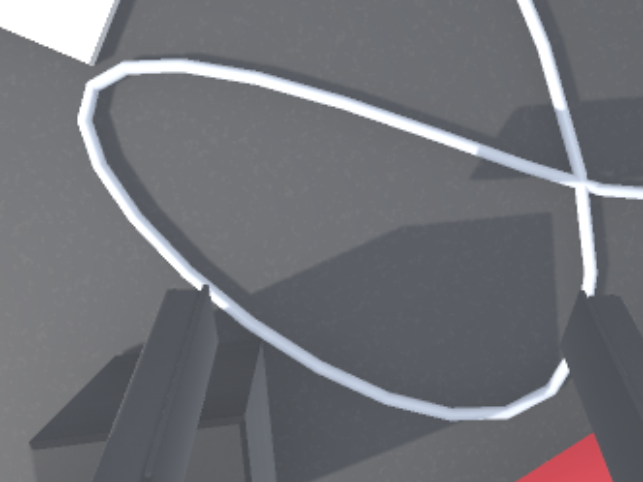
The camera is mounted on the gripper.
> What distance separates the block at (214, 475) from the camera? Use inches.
around 4.3 inches
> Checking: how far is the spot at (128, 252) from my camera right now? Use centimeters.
around 15.4 centimeters
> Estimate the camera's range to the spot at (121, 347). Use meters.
around 0.157 meters
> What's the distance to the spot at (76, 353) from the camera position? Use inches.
around 6.2 inches
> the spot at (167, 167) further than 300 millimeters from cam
no
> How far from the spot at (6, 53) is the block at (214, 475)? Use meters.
around 0.117 meters
